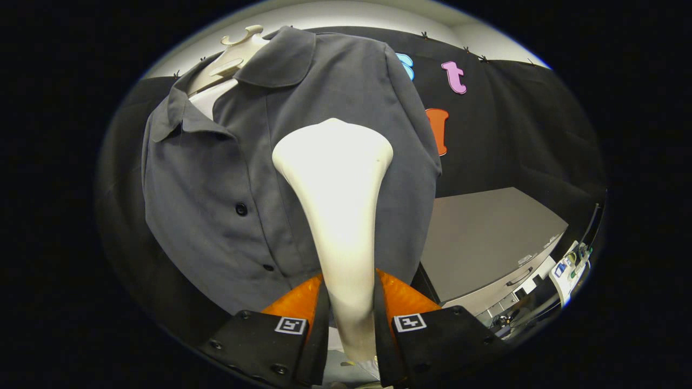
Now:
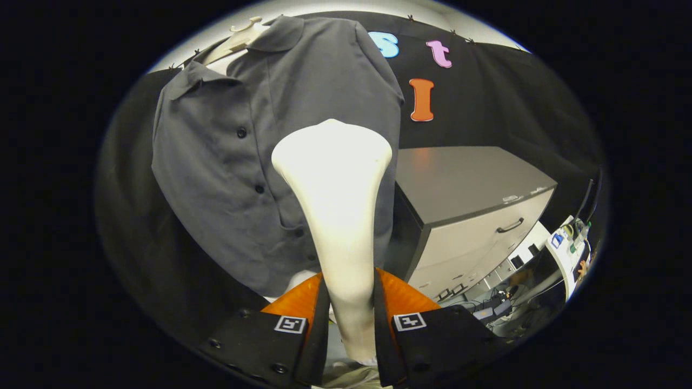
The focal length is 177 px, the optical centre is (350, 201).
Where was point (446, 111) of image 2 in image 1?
[459, 144]
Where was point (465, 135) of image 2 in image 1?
[477, 168]
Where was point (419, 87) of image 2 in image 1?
[434, 119]
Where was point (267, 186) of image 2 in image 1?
[278, 267]
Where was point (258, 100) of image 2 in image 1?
[257, 166]
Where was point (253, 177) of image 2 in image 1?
[261, 257]
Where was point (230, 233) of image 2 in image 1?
[238, 297]
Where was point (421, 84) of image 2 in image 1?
[436, 115]
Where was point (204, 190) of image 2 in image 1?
[205, 258]
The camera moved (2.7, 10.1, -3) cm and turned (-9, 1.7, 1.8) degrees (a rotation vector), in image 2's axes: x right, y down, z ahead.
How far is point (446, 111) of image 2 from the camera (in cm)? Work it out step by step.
In image 1: (459, 144)
Lens distortion: too large to triangulate
Depth by eye ≈ 88.8 cm
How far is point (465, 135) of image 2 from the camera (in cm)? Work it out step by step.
In image 1: (477, 168)
Lens distortion: too large to triangulate
Depth by eye ≈ 100.4 cm
